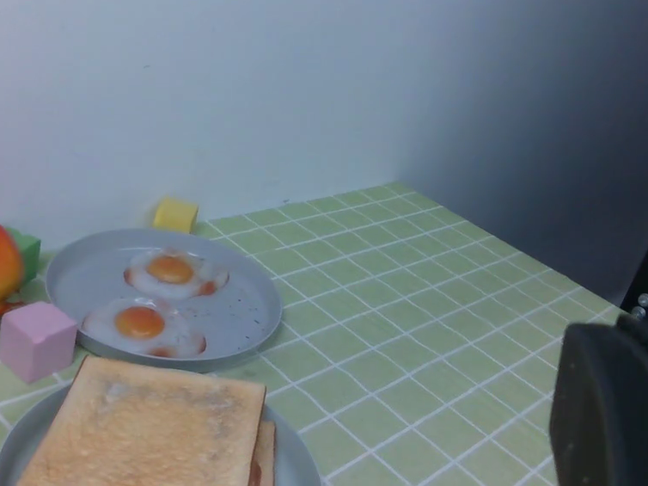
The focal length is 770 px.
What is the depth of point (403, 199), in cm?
107.9
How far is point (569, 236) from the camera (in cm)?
158.0
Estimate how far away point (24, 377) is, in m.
0.534
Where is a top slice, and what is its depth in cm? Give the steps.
Position in the image: (155, 424)
Edge pixels: (53, 421), (259, 421)
Apparent size = 259 − 53 = 206 px
True size ≈ 11.8 cm
Distance = focal length × true size ÷ apparent size = 770 × 11.8 ÷ 206 = 44.1 cm
